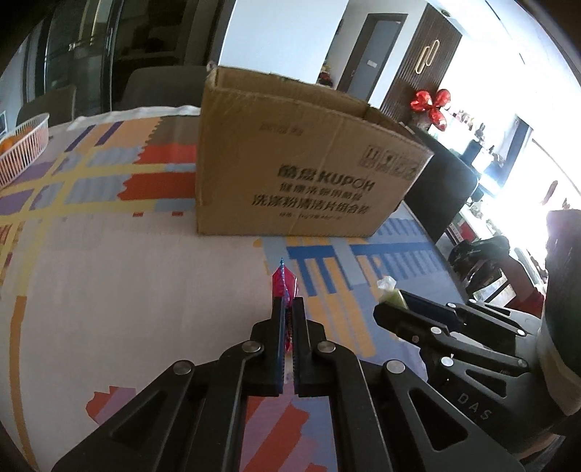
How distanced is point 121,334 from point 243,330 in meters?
0.108

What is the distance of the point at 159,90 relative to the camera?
47.4 cm

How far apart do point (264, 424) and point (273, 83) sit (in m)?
0.353

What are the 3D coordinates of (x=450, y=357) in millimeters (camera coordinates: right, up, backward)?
(78, -53, -76)

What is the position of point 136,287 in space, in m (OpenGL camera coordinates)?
(-0.137, -0.036, -0.166)

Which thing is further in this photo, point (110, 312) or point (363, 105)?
point (363, 105)

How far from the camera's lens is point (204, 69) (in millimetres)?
496

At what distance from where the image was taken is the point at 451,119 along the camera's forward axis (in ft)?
6.728

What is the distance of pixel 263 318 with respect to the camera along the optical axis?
0.614 feet

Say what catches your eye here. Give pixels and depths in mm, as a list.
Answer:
- dark chair [441,185]: 592 mm
- red snack packet [285,283]: 131 mm
- open cardboard box [301,163]: 177 mm
- candy [390,292]: 143 mm
- colourful patterned cloth [109,254]: 174 mm

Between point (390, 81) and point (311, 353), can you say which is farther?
point (390, 81)

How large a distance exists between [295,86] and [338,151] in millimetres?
145

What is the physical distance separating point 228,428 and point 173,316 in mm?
146

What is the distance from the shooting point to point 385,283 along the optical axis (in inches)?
5.89

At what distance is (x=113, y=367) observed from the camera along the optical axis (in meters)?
0.116

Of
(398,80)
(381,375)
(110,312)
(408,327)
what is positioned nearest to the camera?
(381,375)

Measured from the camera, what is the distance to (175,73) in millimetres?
468

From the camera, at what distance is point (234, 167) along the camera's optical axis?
165 millimetres
